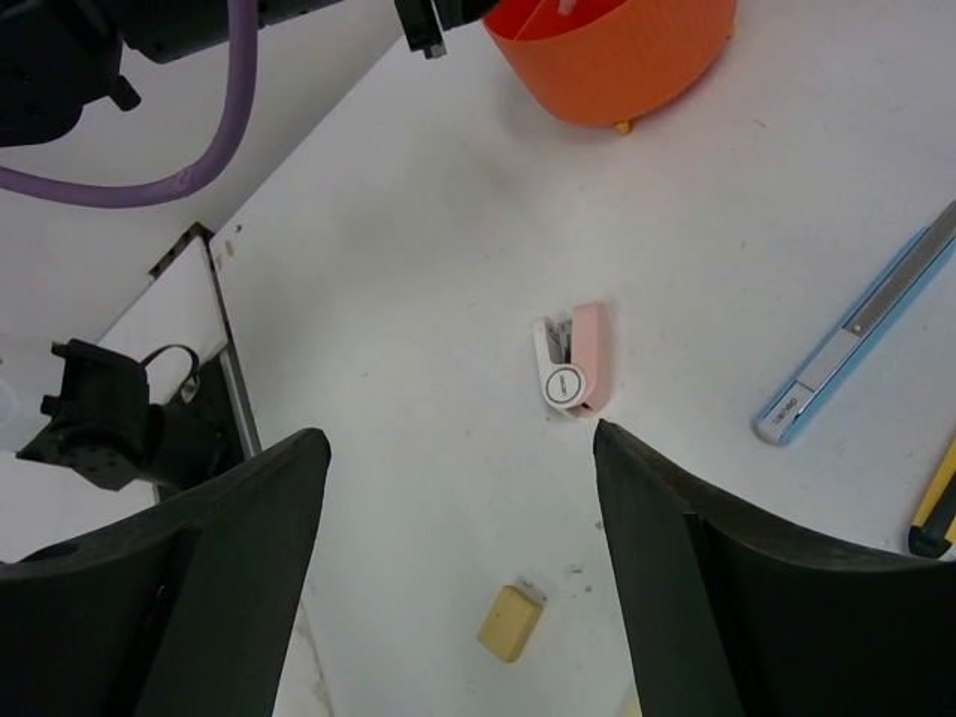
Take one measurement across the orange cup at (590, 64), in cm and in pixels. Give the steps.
Actual size ≈ 12.2 cm
Endpoints: (510, 64), (710, 64)
Size in the image = 710 − 510 = 200 px
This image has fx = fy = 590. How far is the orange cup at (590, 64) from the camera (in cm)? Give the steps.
Depth = focal length × actual size / size in the image = 590 × 12.2 / 200 = 36.0 cm
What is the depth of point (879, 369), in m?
0.268
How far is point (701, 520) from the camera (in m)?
0.084
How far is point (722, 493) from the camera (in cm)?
9.7
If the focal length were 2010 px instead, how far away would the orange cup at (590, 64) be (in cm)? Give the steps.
Depth = focal length × actual size / size in the image = 2010 × 12.2 / 200 = 122.6 cm
